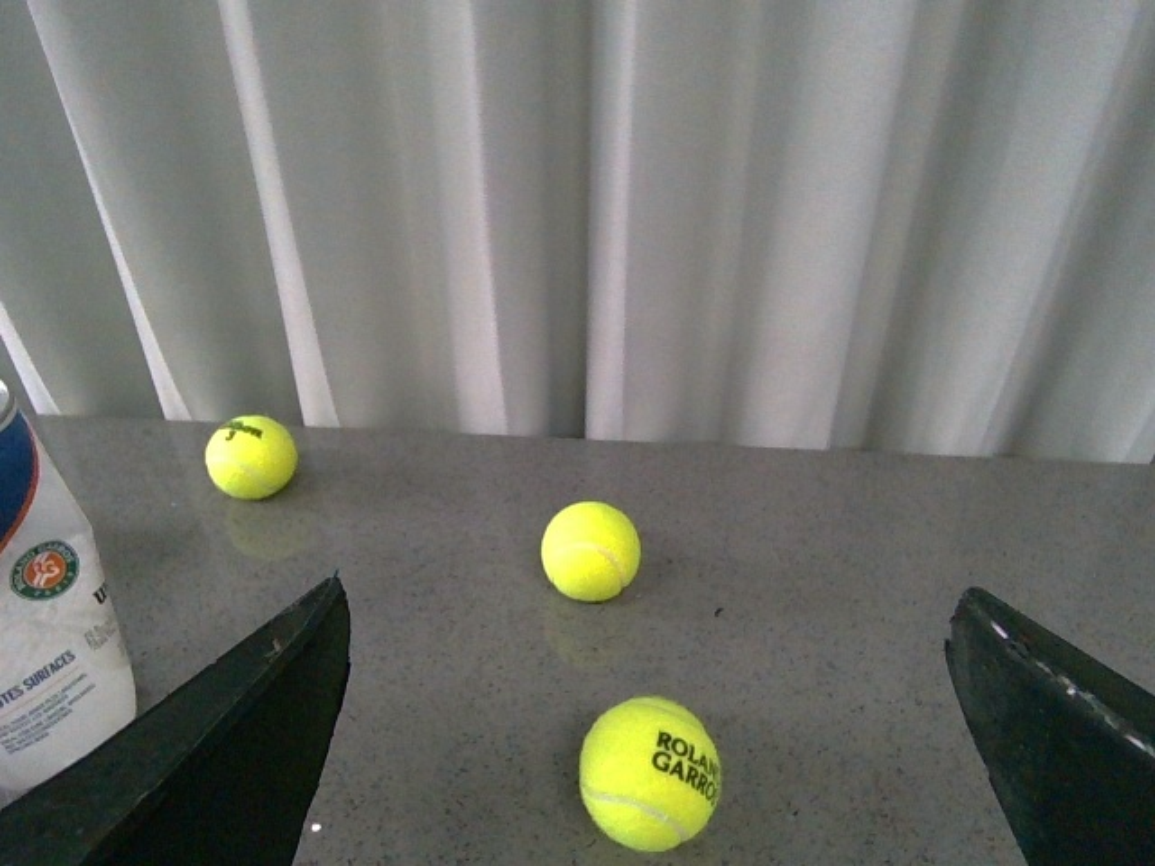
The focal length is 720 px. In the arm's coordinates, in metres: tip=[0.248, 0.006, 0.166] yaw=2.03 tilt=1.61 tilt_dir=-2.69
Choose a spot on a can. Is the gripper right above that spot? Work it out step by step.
Can: pixel (65, 668)
Spot straight below the gripper: below the picture
Gap right in the picture ≈ -0.255 m
Gap up in the picture ≈ 0.170 m
Picture right, in the arm's axes = (cos(yaw), sin(yaw)) = (cos(2.03), sin(2.03)) = (-0.443, 0.896)
Picture up, in the arm's axes = (-sin(yaw), cos(yaw)) = (-0.896, -0.443)
Move = gap right * picture right + gap up * picture up = -0.255 * (-0.443, 0.896) + 0.170 * (-0.896, -0.443) = (-0.039, -0.304) m
New position = tip + move = (0.248, 0.006) + (-0.039, -0.304) = (0.209, -0.298) m
Length of the move = sqrt((-0.039)^2 + (-0.304)^2) = 0.306 m
Lined up (within 0.02 m)? 0.306 >= 0.02, so no
